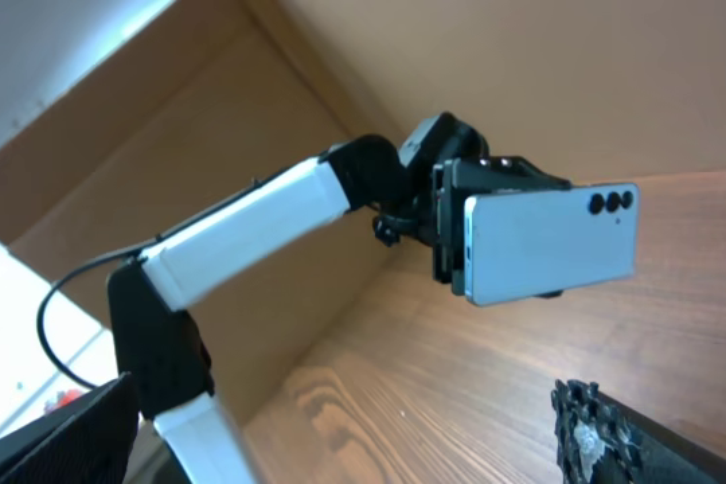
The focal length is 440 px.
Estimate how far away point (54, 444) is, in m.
0.07
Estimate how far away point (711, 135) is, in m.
0.59
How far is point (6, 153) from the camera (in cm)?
80.7
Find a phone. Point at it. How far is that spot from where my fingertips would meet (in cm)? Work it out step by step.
Where the fingertips would meet: at (348, 401), depth ≈ 9.5 cm
Phone: at (549, 239), depth ≈ 28.8 cm
Ahead = object depth - fingertip depth = 28.8 - 9.5 = 19.3 cm
Right of the fingertips ≈ 13.3 cm
Down from the fingertips ≈ -3.6 cm
Total distance = √(ahead² + right² + down²) = √(19.3² + 13.3² + (-3.6)²) = 23.7 cm
